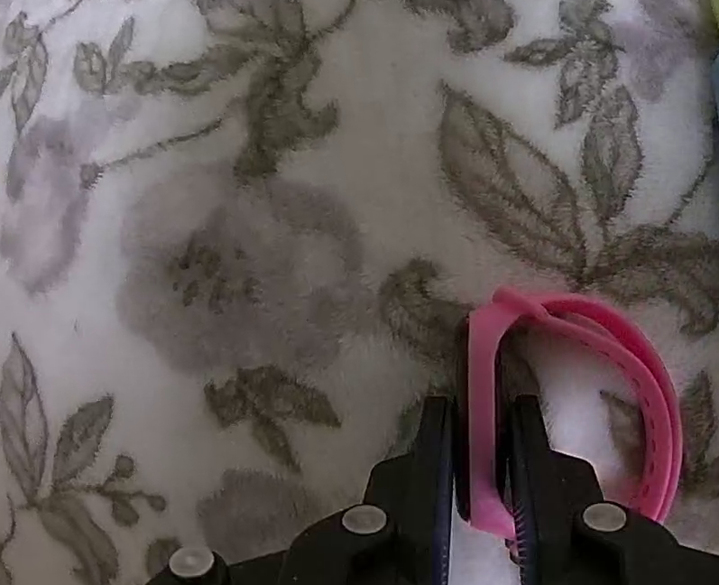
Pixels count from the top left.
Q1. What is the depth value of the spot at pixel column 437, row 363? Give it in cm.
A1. ~12.9 cm

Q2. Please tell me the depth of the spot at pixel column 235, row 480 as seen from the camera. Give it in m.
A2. ~0.136 m

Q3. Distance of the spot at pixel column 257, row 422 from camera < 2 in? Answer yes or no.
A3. no

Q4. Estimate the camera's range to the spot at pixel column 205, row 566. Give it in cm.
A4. ~7.2 cm

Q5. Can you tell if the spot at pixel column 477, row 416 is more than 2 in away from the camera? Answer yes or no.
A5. yes

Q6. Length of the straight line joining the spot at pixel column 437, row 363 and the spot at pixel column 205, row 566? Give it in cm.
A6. ~7.4 cm

